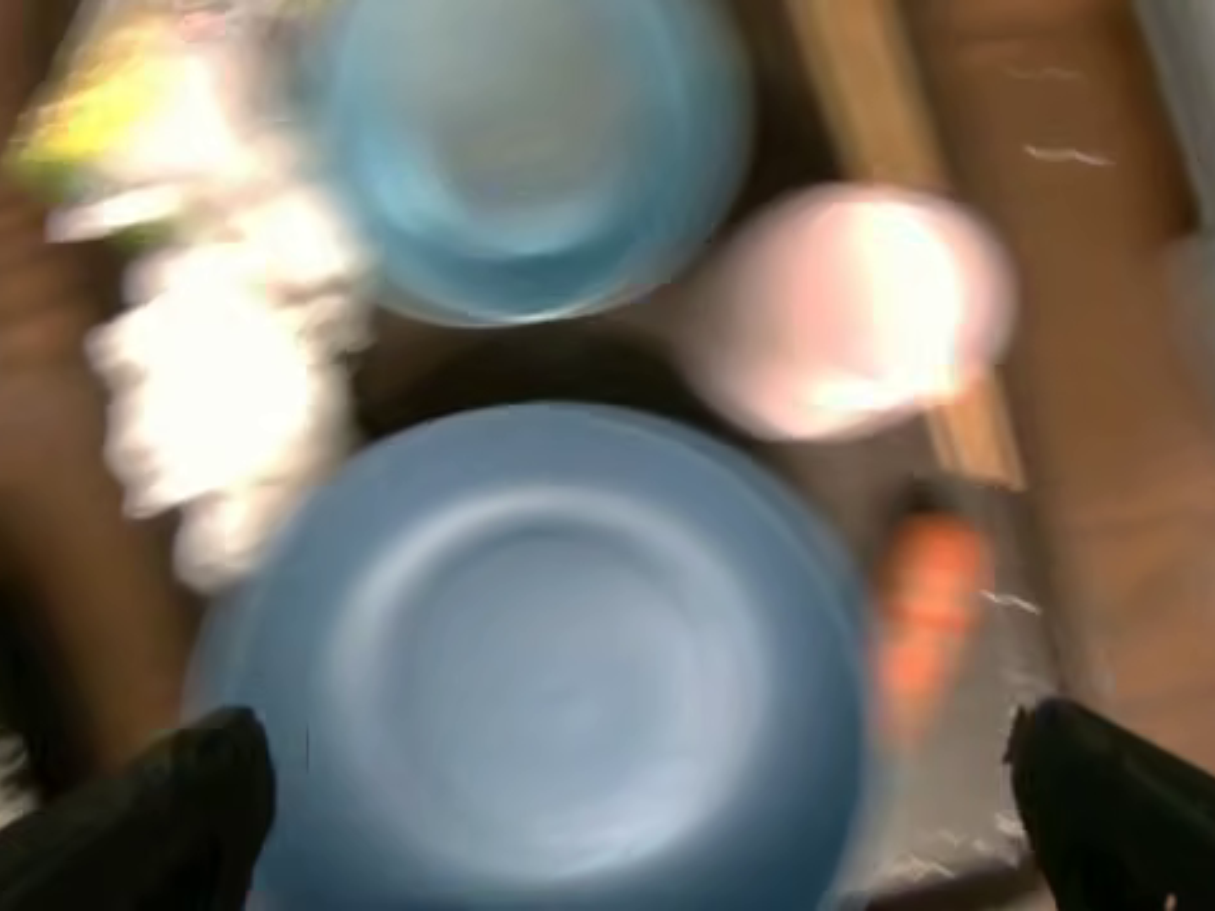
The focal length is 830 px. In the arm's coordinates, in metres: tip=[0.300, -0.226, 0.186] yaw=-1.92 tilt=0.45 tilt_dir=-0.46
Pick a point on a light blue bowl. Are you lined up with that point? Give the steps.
Light blue bowl: pixel (532, 130)
Going straight down, the gripper lands at: (602, 548)
Error right in the image ≈ -0.025 m
Error up in the image ≈ 0.143 m
Image right, in the arm's axes = (cos(yaw), sin(yaw)) = (cos(-1.92), sin(-1.92)) = (-0.342, -0.940)
Image up, in the arm's axes = (-sin(yaw), cos(yaw)) = (0.940, -0.342)
Move = error right × image right + error up × image up = -0.025 × (-0.342, -0.940) + 0.143 × (0.940, -0.342) = (0.143, -0.025) m
Target = tip + move = (0.300, -0.226) + (0.143, -0.025) = (0.443, -0.251) m
Length of the move = √(0.143² + (-0.025)²) = 0.145 m
Lined up (within 0.02 m)? 0.145 ≥ 0.02, so no
